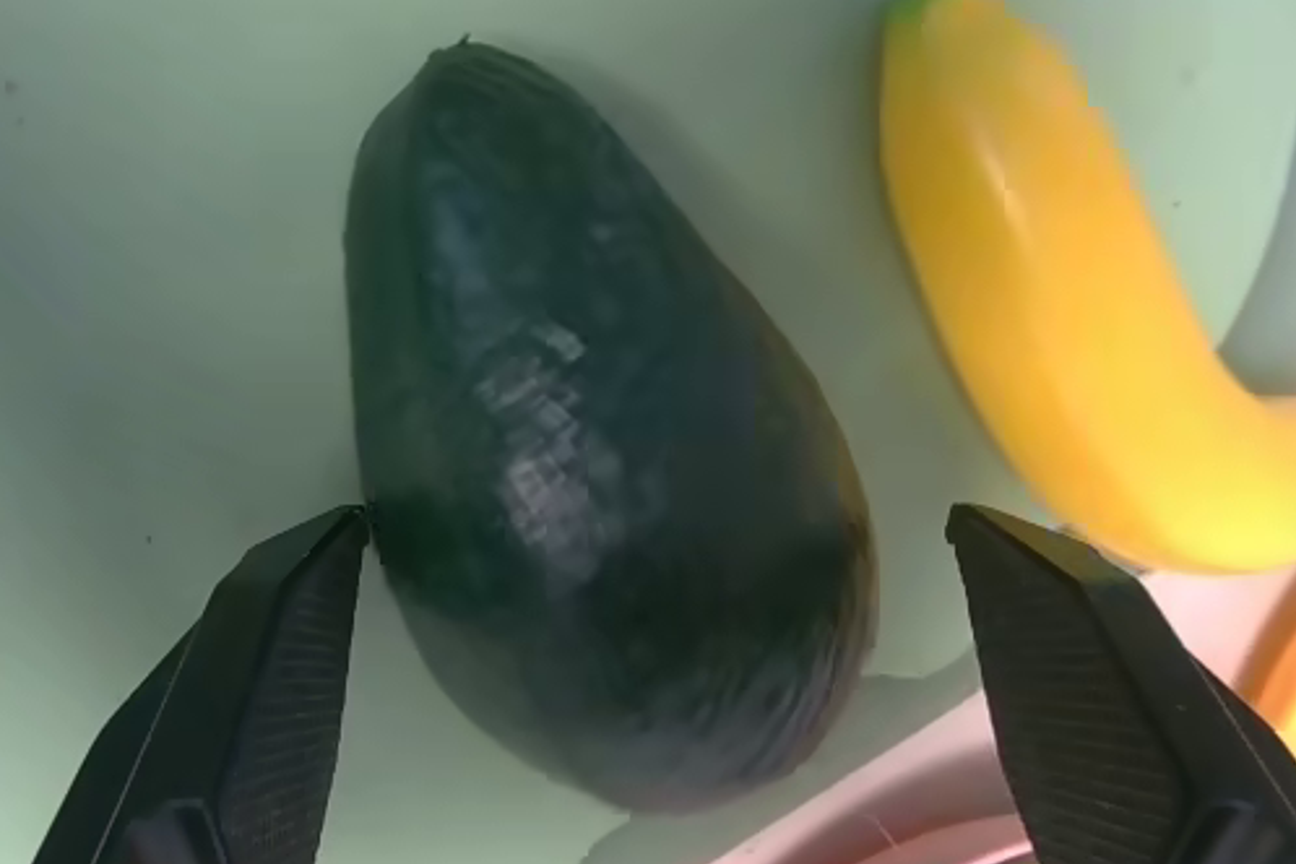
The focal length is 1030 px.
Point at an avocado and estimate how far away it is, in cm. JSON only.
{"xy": [589, 545], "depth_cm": 10.5}
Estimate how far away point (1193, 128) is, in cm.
18.3
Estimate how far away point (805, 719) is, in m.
0.120
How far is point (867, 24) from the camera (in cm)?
15.3
